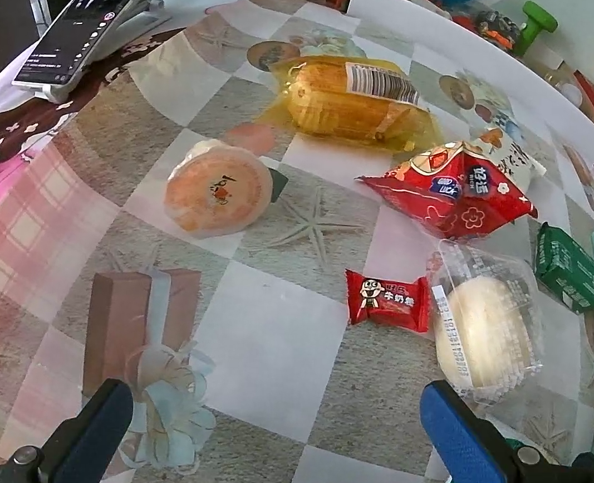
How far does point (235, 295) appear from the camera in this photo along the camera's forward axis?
0.15 metres

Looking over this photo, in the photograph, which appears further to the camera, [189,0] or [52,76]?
[189,0]

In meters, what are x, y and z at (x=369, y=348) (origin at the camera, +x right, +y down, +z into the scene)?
(0.033, 0.047, 0.146)

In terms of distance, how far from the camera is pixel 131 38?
233 millimetres

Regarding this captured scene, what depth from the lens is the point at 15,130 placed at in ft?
0.56

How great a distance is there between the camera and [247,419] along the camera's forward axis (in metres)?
0.12

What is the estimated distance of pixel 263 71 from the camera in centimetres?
22.7

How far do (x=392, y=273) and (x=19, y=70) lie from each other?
0.31 meters

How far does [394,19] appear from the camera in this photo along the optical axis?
0.33m

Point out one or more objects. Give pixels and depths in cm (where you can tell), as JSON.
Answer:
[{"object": "small red candy", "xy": [387, 301], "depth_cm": 14.1}, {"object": "white board", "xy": [470, 41], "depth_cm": 31.6}, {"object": "green dumbbell", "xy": [538, 22]}, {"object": "orange jelly cup", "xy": [215, 186], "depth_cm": 14.0}, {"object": "yellow corn pack", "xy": [353, 97], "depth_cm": 17.7}, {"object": "stand", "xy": [55, 93], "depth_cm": 18.3}]

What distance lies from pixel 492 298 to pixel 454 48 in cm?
34.3

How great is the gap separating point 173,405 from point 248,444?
3.4 cm

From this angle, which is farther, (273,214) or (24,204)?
(273,214)

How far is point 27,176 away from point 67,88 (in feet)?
0.40

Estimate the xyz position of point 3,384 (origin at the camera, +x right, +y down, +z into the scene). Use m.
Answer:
(-0.121, 0.055, 0.093)

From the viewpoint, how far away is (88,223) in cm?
13.7

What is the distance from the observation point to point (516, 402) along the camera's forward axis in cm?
14.5

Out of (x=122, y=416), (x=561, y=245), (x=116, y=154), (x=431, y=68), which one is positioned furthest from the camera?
(x=431, y=68)
